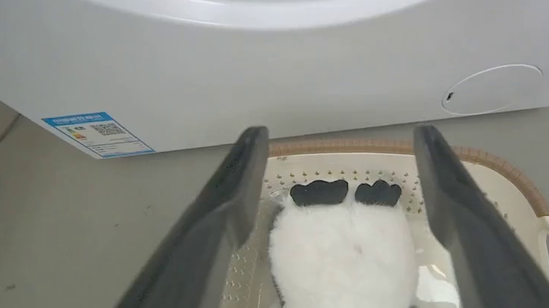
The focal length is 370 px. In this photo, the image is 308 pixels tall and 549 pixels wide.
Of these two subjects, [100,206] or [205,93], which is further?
[100,206]

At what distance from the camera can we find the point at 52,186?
56.7 cm

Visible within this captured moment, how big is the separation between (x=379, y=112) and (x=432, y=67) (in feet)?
0.323

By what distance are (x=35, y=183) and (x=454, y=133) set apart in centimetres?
57.7

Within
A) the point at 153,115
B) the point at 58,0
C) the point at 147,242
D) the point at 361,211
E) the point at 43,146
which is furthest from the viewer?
the point at 43,146

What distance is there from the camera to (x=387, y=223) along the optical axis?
32.9cm

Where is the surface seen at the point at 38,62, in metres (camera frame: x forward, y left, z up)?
(0.337, 0.194, 0.077)

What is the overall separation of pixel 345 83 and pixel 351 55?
45mm

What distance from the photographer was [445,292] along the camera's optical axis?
389 millimetres

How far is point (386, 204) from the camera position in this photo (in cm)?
33.9

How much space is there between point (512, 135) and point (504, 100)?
7.3cm

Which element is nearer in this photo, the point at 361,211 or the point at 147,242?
the point at 361,211

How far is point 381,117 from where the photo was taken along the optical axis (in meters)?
0.437

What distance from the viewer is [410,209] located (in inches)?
15.73

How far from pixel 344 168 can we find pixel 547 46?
23.3cm

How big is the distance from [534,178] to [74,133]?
21.69 inches

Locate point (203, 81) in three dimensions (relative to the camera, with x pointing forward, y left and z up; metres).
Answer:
(0.362, 0.067, 0.069)

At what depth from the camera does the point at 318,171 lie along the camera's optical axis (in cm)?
34.8

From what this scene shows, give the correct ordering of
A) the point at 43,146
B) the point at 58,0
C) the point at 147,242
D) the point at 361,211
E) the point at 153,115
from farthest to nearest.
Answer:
the point at 43,146 → the point at 147,242 → the point at 153,115 → the point at 361,211 → the point at 58,0

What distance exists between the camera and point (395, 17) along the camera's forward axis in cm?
27.6

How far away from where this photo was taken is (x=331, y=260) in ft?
1.034

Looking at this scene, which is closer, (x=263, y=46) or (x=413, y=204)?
(x=263, y=46)

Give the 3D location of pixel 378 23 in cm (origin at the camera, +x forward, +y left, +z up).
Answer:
(28.3, -8.3, 10.6)
